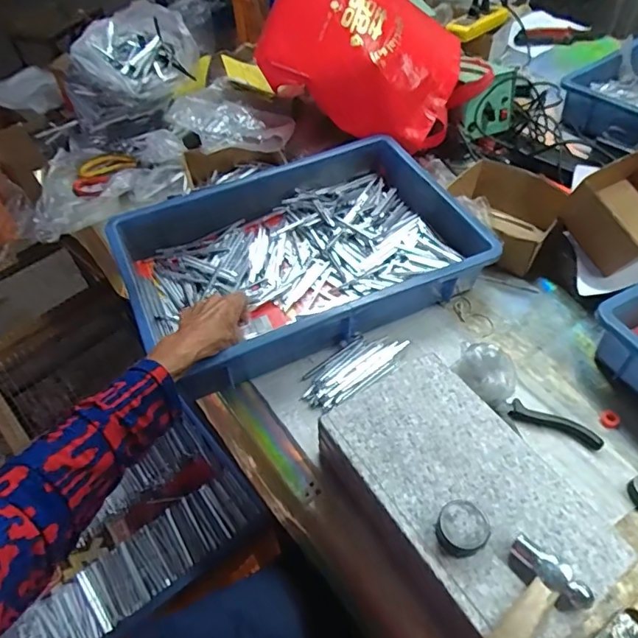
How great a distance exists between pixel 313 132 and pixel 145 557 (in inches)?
28.29

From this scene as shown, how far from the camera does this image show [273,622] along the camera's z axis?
50.3cm

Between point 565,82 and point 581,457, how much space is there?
70.1 centimetres

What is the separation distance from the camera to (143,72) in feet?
3.075

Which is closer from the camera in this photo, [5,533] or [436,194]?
[5,533]

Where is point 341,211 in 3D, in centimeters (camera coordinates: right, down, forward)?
(3.3, -16.1, 76.4)

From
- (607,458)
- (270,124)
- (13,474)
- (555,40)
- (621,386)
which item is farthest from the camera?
(555,40)

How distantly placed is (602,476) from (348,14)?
68.7cm

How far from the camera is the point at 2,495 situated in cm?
36.7

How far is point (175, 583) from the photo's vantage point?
67.6 cm

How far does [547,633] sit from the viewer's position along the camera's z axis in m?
0.367

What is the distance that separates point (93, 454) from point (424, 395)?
30.1 cm

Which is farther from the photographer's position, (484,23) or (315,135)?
(484,23)

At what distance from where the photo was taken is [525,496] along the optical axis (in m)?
0.430

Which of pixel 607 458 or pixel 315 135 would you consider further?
pixel 315 135

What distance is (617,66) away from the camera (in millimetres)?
986

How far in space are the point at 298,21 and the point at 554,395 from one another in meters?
0.622

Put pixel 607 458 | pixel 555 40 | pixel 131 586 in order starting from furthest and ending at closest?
1. pixel 555 40
2. pixel 131 586
3. pixel 607 458

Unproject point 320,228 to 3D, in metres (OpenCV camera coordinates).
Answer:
(0.002, -0.132, 0.750)

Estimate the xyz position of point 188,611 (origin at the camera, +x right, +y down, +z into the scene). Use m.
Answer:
(-0.131, 0.294, 0.515)

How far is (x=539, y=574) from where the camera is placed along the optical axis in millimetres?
379

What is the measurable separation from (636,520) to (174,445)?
0.634m

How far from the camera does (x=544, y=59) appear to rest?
116.1cm
